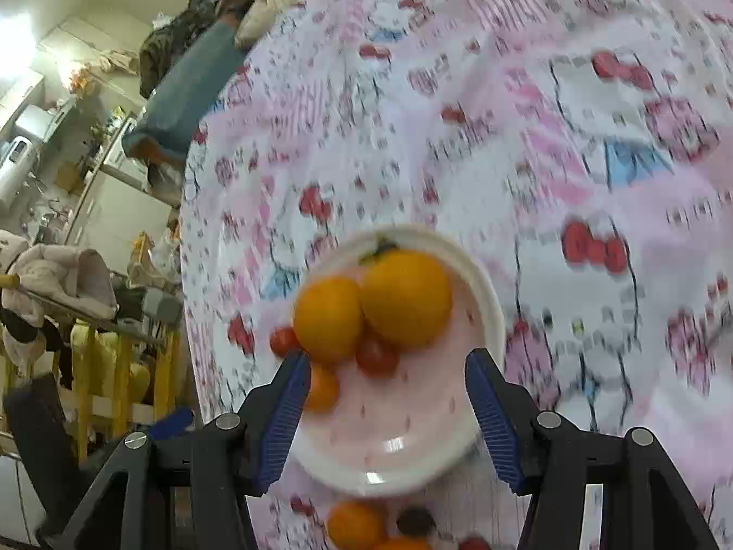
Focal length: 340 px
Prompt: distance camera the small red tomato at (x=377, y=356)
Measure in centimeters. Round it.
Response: Approximately 22cm.

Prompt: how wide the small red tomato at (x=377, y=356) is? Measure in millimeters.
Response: Something like 31mm.

